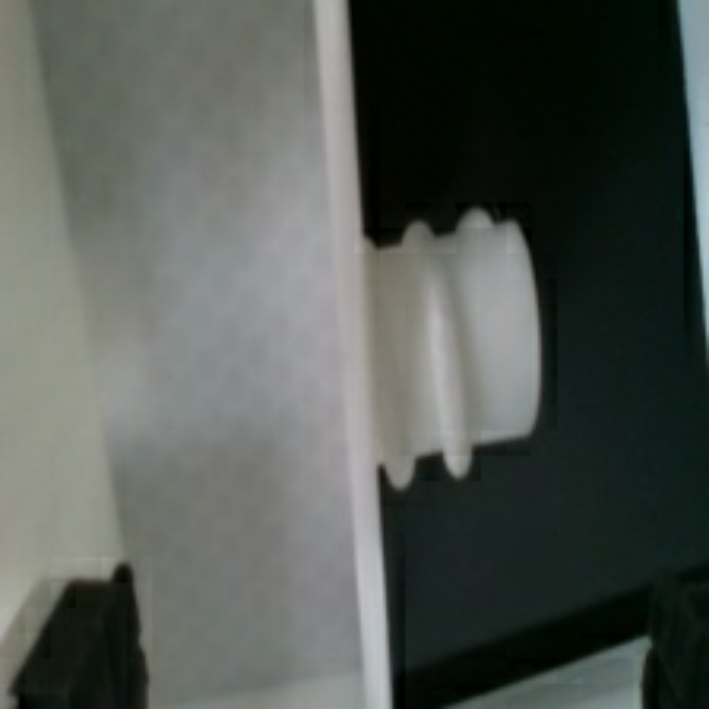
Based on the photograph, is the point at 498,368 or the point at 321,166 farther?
the point at 321,166

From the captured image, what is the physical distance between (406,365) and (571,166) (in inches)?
2.16

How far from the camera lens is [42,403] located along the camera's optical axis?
100 millimetres

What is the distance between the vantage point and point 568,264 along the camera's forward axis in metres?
0.114

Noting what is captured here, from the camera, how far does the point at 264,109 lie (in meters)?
0.106

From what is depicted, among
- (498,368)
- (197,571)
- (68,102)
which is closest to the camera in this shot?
(498,368)

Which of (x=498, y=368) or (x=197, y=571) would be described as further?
(x=197, y=571)

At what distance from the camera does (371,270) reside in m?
0.082

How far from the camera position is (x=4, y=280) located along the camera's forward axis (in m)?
0.093

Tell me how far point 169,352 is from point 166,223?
0.017m

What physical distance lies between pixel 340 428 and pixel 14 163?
73mm

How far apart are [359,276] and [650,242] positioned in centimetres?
7.7

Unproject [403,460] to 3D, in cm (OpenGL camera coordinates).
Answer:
(0.7, -1.0, -8.3)

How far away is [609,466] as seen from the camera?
124mm

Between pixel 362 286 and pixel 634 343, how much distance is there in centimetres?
7.7

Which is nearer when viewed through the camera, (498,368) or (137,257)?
(498,368)

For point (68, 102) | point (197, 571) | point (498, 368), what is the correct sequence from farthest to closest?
point (197, 571), point (68, 102), point (498, 368)

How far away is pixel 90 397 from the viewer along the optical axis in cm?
11.4

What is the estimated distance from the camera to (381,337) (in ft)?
0.263

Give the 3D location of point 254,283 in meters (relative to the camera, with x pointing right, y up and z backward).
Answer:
(-0.024, 0.008, -0.113)

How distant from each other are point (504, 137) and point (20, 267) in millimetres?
99

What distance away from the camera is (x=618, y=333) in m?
0.117

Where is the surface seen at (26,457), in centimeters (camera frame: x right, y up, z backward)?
(-6.4, -1.2, -9.6)
